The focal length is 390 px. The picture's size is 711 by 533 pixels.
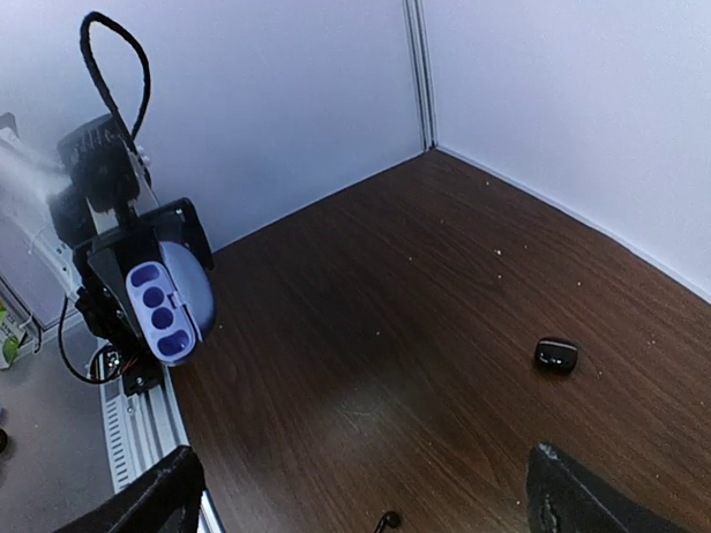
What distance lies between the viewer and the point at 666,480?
0.28 meters

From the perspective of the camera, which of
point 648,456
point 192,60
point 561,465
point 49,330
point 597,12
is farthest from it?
point 49,330

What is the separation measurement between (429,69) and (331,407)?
2.479 feet

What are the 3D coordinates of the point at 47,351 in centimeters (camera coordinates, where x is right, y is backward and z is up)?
(-60.8, -59.6, -16.8)

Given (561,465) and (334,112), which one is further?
(334,112)

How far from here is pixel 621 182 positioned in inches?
20.90

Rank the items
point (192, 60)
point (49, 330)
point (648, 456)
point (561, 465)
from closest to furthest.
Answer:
point (561, 465) → point (648, 456) → point (192, 60) → point (49, 330)

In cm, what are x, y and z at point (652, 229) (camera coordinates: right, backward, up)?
(48.1, -50.6, 6.0)

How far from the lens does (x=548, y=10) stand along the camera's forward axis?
19.31 inches

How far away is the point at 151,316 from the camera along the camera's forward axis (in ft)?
0.64

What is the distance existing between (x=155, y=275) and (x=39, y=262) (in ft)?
2.06

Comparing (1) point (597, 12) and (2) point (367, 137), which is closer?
(1) point (597, 12)

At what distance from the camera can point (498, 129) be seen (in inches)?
28.97

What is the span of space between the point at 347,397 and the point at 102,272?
32.3 centimetres

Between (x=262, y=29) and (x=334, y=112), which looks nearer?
(x=262, y=29)

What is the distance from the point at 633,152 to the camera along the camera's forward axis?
488 mm

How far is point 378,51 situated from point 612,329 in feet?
2.32

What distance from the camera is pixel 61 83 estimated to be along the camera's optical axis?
475 mm

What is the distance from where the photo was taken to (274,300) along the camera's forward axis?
0.60 m

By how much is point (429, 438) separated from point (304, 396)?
164 millimetres

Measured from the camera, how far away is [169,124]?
619 millimetres

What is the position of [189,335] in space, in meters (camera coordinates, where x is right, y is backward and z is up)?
(-0.088, -0.194, -0.037)

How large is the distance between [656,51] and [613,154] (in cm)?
18.9
